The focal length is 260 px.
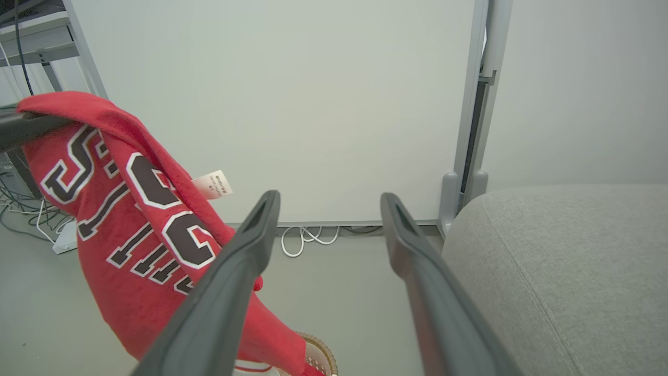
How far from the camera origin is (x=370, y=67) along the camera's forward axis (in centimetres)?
59.8

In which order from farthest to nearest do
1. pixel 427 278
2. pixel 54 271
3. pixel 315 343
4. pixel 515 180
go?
pixel 54 271, pixel 515 180, pixel 315 343, pixel 427 278

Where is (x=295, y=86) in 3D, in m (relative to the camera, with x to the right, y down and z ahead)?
(-0.089, -0.252, 0.636)

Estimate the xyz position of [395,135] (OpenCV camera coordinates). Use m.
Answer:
(0.170, -0.136, 0.670)

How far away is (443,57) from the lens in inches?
22.50

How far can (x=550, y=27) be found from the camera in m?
0.51

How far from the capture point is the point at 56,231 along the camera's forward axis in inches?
42.22

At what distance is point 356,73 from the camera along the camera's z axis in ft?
1.99

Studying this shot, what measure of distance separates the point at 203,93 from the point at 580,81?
918 mm

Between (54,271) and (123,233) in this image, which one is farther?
(54,271)

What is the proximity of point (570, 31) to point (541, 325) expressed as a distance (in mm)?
626

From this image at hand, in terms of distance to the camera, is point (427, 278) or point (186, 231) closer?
point (427, 278)

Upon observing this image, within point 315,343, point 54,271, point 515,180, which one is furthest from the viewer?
point 54,271

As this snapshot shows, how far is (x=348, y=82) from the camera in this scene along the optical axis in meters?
0.62

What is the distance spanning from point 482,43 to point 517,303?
545 mm

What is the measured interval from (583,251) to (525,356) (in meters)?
0.13

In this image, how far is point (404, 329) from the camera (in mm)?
574

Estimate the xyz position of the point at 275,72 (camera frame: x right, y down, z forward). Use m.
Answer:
(-0.138, -0.283, 0.626)

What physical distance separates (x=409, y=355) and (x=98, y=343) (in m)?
0.75

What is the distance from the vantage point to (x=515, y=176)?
68.6 cm

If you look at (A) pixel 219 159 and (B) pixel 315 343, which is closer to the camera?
(B) pixel 315 343

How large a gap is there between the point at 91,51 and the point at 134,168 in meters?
0.79

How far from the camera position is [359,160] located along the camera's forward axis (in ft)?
2.34
